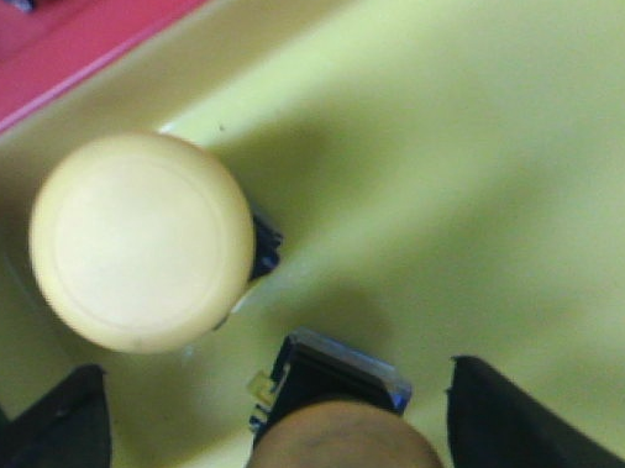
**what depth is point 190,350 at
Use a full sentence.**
In this image, the depth of point 190,350 is roughly 18.3 centimeters.

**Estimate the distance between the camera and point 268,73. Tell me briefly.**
Point 268,73 has a depth from the camera of 18.0 centimeters.

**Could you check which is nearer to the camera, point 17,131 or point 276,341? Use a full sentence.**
Measured from the camera, the closer of point 17,131 and point 276,341 is point 17,131.

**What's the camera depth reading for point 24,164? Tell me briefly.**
The picture puts point 24,164 at a depth of 16.2 centimeters.

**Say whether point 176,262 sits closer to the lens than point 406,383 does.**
yes

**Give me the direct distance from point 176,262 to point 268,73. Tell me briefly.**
The straight-line distance between point 176,262 and point 268,73 is 9.3 centimeters.

